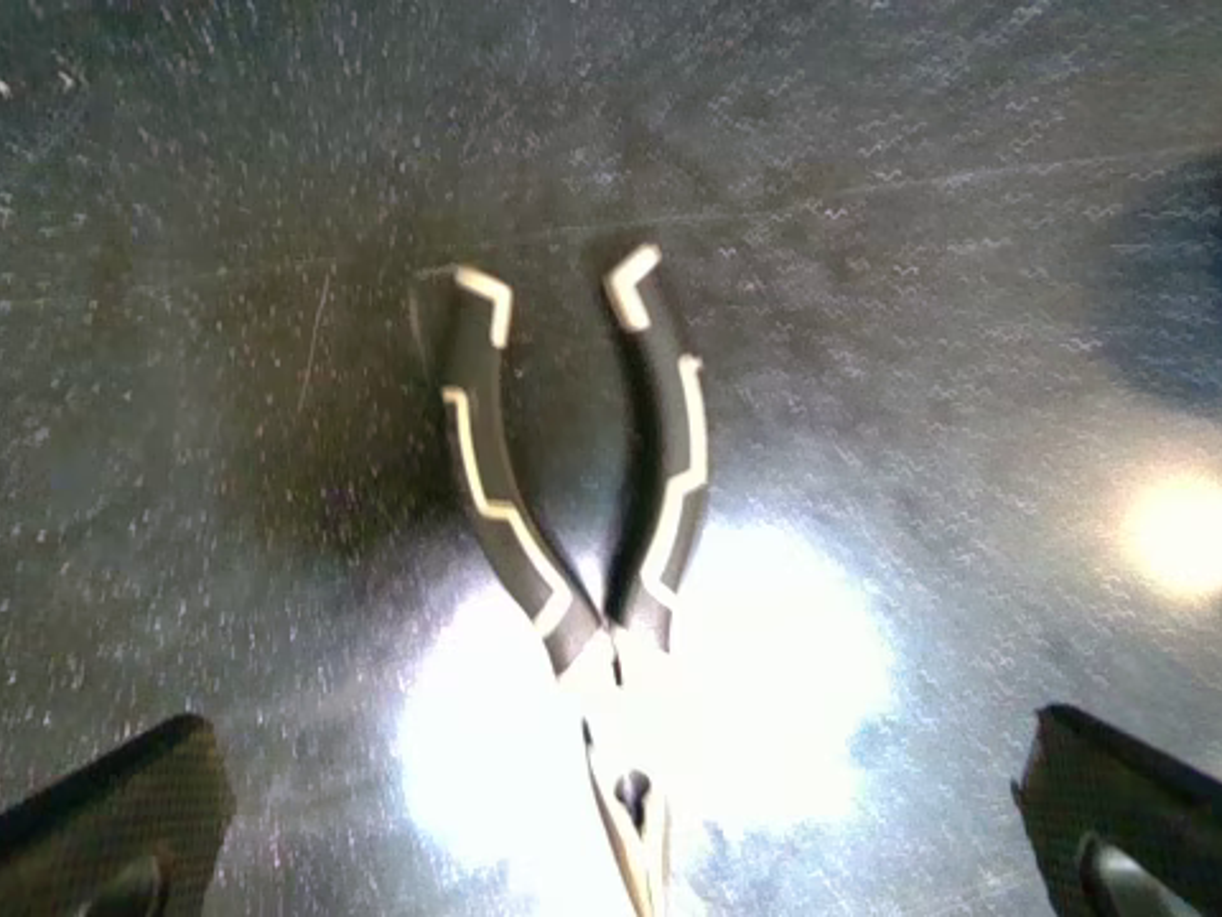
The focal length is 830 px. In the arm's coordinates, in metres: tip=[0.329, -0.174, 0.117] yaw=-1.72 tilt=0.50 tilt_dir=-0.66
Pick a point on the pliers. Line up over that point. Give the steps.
Pliers: at (500, 495)
Where the gripper would land: (524, 605)
Gap right in the picture: about -0.006 m
Gap up in the picture: about 0.025 m
Picture right, in the arm's axes = (cos(yaw), sin(yaw)) = (cos(-1.72), sin(-1.72)) = (-0.149, -0.989)
Picture up, in the arm's axes = (-sin(yaw), cos(yaw)) = (0.989, -0.149)
Move = gap right * picture right + gap up * picture up = -0.006 * (-0.149, -0.989) + 0.025 * (0.989, -0.149) = (0.026, 0.002) m
Goal = tip + move = (0.329, -0.174) + (0.026, 0.002) = (0.355, -0.172) m
Distance to move = sqrt(0.026^2 + 0.002^2) = 0.026 m
Lined up to begin with (within 0.02 m)? 0.026 >= 0.02, so no
